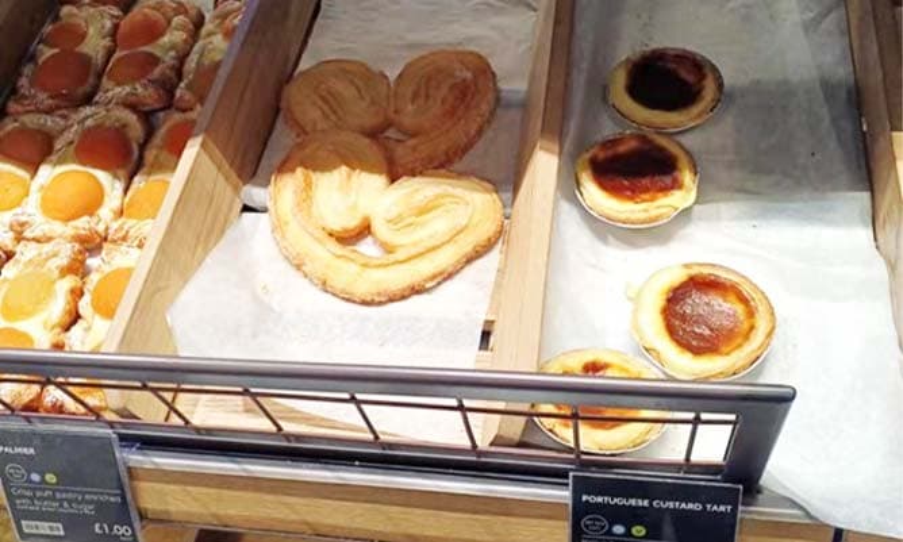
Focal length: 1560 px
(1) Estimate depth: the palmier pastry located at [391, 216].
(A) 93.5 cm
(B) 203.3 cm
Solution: A
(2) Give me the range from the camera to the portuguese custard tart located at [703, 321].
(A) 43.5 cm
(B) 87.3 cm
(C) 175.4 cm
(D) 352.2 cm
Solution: B
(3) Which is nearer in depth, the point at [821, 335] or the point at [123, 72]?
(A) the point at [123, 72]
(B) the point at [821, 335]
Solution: B
